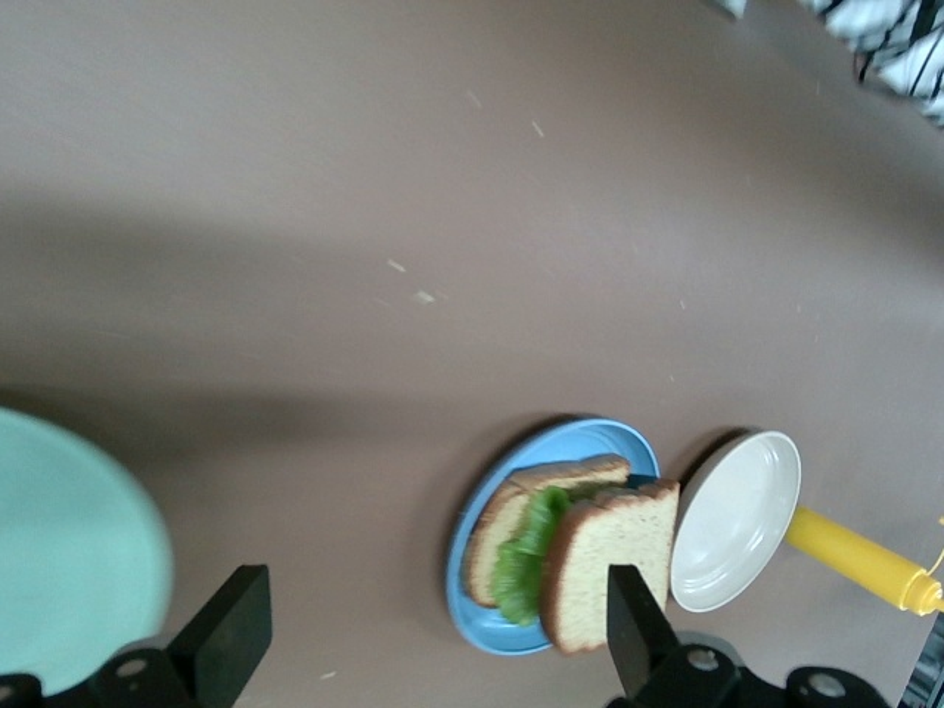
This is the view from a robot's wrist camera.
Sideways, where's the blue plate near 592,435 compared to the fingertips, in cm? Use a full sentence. The arm's lateral step to align the jaws with the blue plate near 592,435 is 10 cm to the right.
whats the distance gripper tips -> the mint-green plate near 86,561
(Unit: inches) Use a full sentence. Distance from the claw tips to the mint-green plate near 86,561 is estimated at 8 in.
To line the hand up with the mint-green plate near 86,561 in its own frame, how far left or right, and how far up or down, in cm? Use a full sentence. Aligning the claw with the mint-green plate near 86,561 in the gripper frame takes 17 cm to the left and 4 cm down.
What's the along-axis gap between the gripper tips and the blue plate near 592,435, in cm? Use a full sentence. In the pointing direction, the distance still to close between the jaws and the blue plate near 592,435 is 27 cm.
